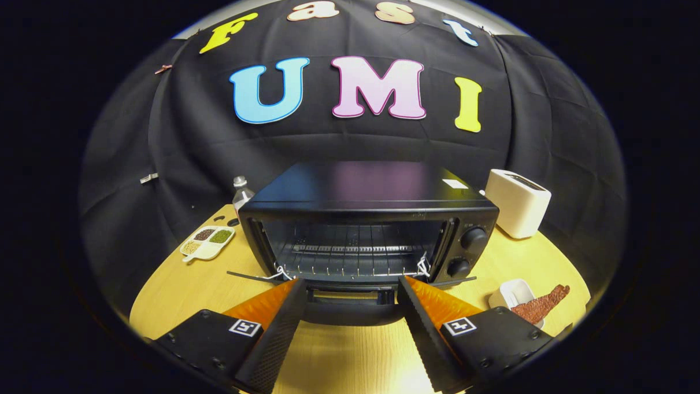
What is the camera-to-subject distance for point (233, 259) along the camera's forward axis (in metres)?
0.36

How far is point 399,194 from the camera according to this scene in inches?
9.00

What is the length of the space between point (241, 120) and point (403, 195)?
27.33 inches

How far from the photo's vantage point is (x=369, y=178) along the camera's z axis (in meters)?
0.29

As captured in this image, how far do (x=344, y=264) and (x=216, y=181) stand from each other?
0.71 m

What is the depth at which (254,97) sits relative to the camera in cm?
55.7

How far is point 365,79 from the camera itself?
1.905ft

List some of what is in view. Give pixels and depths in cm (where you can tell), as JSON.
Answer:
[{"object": "wire rack", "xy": [351, 257]}, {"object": "clear plastic bottle", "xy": [240, 192]}, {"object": "small white divided dish", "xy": [208, 242], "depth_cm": 40.1}, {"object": "cream-coloured rectangular pop-up toaster", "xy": [518, 202]}, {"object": "black metal toaster oven", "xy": [370, 222], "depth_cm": 19.8}, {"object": "round pale wooden table", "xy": [166, 291]}]

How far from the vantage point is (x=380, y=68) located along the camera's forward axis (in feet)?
1.84

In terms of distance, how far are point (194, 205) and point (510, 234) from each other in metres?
1.23

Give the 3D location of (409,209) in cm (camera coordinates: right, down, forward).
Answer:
(6.3, 1.5, 19.3)

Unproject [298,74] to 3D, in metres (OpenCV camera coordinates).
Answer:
(-0.190, -0.526, 0.542)

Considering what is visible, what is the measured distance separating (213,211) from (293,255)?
0.67 metres

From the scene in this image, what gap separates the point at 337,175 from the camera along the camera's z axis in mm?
311

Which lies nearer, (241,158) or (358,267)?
(358,267)

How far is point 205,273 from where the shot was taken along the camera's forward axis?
305 millimetres

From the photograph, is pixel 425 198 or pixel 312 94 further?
pixel 312 94

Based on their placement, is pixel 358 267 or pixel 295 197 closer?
pixel 295 197
